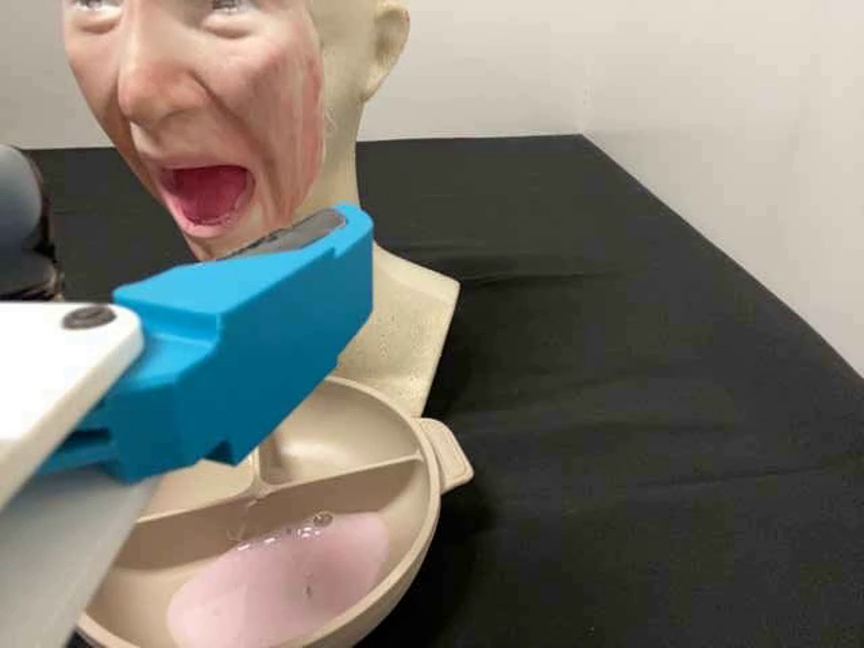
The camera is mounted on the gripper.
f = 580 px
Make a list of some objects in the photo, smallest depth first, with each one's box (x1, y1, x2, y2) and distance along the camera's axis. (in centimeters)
mannequin head: [63, 0, 409, 259], 24.9 cm
pink liquid: [167, 513, 389, 648], 27.8 cm
beige divided bowl: [78, 378, 473, 648], 33.9 cm

